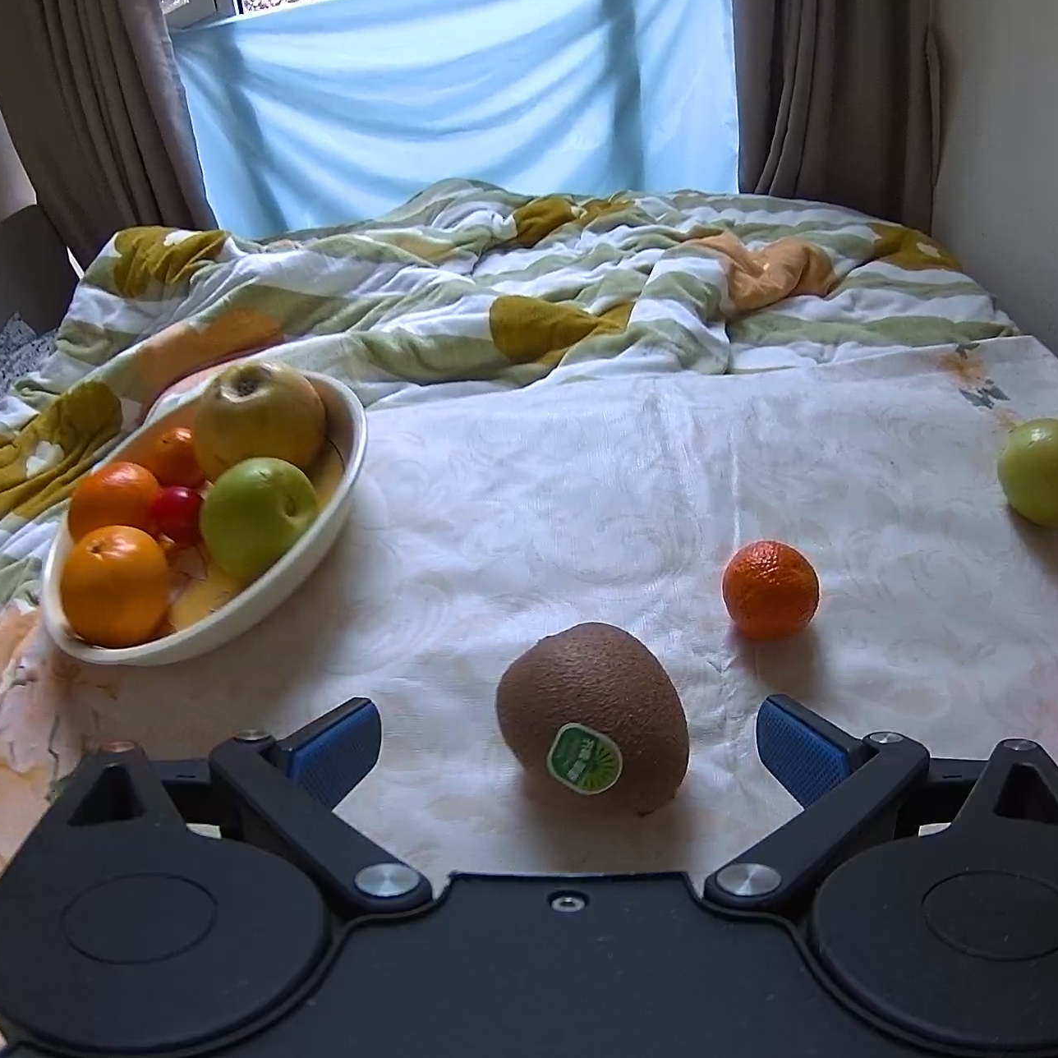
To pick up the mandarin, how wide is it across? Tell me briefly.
The mandarin: about 3.5 cm.
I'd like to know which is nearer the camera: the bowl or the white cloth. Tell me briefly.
The bowl, by the look of it.
